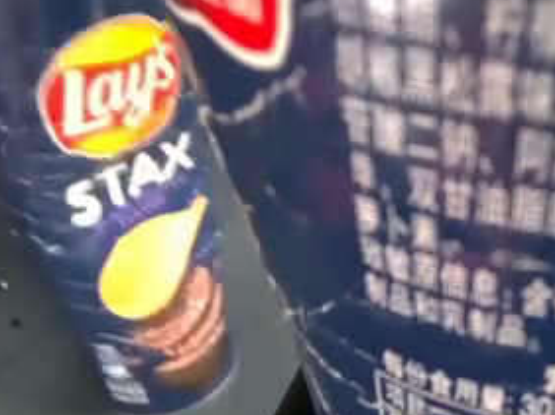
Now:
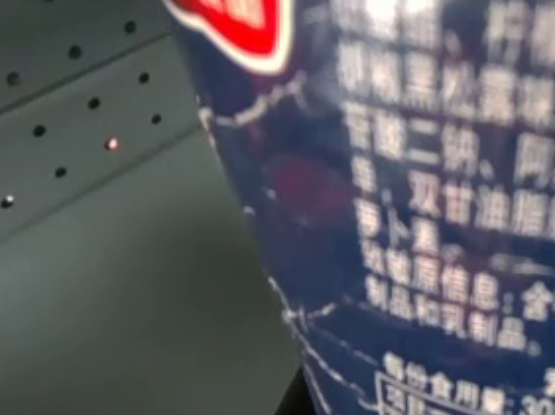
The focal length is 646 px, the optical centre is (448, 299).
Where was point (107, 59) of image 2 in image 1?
out of view
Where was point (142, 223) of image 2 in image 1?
out of view
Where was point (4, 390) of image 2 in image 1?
out of view
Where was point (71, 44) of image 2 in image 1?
out of view
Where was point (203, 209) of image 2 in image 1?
out of view
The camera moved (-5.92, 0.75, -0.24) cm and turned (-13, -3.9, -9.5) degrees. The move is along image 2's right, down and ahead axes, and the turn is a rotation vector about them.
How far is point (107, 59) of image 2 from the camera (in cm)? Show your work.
In image 1: out of view, so can't triangulate
Depth by eye ≈ 27.0 cm
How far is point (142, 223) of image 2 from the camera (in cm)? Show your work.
In image 1: out of view, so can't triangulate
Depth by eye ≈ 29.5 cm
